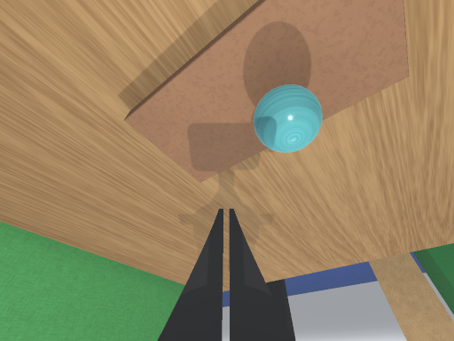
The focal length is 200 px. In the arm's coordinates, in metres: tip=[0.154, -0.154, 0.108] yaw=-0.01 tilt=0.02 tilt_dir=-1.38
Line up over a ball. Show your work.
Ball: at (287, 118)
Spot straight below the gripper: (226, 119)
Error right in the image ≈ 0.046 m
Error up in the image ≈ 0.031 m
Image right, in the arm's axes = (cos(yaw), sin(yaw)) = (cos(-0.01), sin(-0.01)) = (1.000, -0.010)
Image up, in the arm's axes = (-sin(yaw), cos(yaw)) = (0.010, 1.000)
Move = error right * image right + error up * image up = 0.046 * (1.000, -0.010) + 0.031 * (0.010, 1.000) = (0.046, 0.031) m
Target = tip + move = (0.154, -0.154) + (0.046, 0.031) = (0.200, -0.123) m
Distance to move = sqrt(0.046^2 + 0.031^2) = 0.055 m
Lined up before the move (within 0.02 m)? 0.055 >= 0.02, so no
